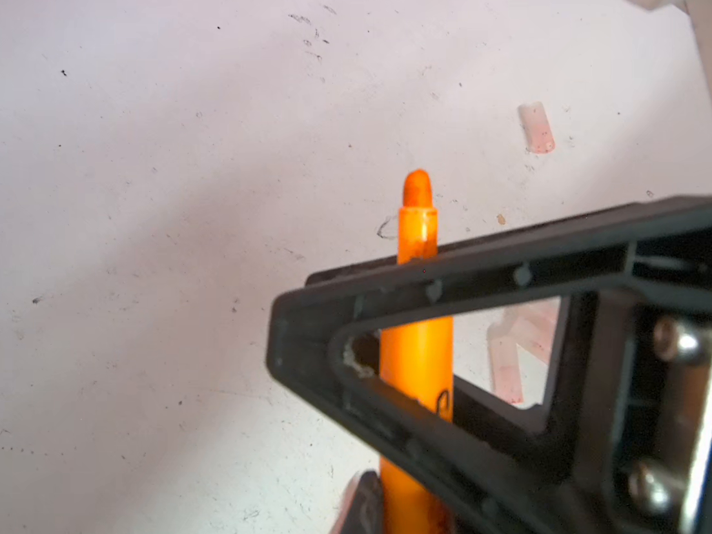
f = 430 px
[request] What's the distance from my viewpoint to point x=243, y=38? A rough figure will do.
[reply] 35 cm
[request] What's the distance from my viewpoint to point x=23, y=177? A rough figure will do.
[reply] 30 cm
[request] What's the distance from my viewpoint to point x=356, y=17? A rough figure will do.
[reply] 36 cm
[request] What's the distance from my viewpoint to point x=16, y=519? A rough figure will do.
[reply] 23 cm
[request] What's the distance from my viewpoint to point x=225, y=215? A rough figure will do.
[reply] 29 cm
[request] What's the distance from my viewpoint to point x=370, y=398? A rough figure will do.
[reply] 8 cm
